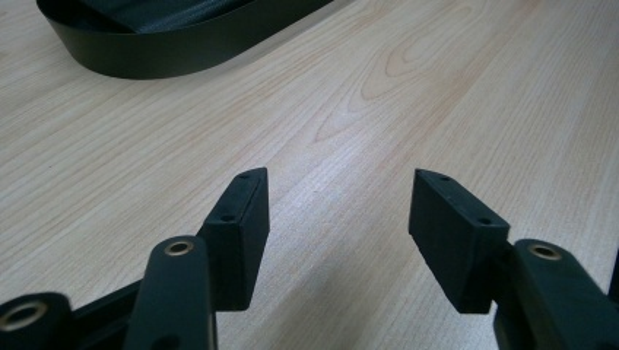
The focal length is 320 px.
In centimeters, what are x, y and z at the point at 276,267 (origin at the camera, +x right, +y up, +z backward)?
(-1.3, -3.8, -13.0)

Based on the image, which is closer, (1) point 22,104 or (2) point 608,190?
(2) point 608,190

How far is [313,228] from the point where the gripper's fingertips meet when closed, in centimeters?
3.4

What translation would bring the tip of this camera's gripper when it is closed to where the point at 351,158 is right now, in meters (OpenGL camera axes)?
(0.012, 0.015, -0.053)

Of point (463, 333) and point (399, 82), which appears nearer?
point (463, 333)

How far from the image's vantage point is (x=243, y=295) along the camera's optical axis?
0.251 ft

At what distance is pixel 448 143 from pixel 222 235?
0.467 ft

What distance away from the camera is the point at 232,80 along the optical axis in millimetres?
204

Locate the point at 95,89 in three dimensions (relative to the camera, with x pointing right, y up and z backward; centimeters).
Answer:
(-13.4, 5.3, -19.7)

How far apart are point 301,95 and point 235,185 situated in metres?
0.119

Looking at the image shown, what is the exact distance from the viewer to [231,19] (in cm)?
19.9

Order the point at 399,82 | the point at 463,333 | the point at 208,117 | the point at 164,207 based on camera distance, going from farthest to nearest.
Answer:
the point at 399,82
the point at 208,117
the point at 164,207
the point at 463,333

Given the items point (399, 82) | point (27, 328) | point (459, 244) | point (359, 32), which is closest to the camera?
point (27, 328)

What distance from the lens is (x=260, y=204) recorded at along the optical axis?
9.1 cm

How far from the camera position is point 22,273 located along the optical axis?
0.127 meters

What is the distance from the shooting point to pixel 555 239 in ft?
0.454

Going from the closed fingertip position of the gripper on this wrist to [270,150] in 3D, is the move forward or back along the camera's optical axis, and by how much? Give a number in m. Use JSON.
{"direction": "forward", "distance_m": 0.056}

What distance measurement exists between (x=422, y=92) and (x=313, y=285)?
139 millimetres

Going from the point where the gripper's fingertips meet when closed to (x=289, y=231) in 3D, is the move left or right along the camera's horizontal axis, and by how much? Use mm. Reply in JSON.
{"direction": "left", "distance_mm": 19}

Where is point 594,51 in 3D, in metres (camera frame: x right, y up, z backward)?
(0.207, 0.089, -0.227)

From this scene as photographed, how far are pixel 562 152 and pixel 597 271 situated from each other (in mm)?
68

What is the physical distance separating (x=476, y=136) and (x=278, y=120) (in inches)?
4.41

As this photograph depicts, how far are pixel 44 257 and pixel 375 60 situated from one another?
21.3 cm

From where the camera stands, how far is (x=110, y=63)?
0.643 feet

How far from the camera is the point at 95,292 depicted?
12.3 cm

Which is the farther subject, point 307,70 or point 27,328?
point 307,70

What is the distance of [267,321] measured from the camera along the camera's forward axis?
117 mm
